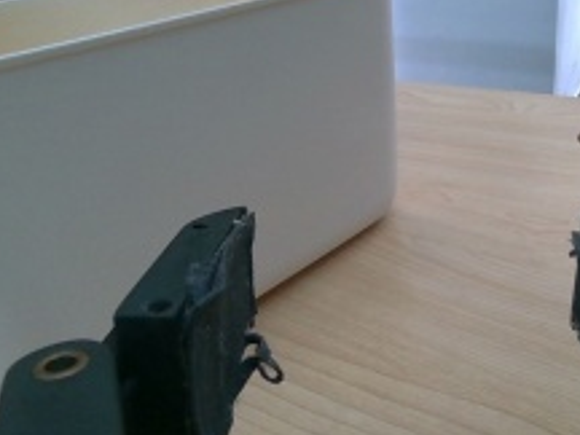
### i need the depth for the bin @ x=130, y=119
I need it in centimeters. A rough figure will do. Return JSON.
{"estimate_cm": 22}

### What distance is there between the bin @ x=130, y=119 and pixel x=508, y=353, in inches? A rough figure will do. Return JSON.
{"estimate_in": 7}

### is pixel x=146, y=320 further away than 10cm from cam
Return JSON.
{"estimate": false}

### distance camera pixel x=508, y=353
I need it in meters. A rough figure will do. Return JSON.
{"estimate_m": 0.25}

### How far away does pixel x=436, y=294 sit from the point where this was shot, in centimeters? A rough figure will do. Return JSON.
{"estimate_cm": 29}

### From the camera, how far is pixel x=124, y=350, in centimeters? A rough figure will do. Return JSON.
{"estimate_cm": 7}

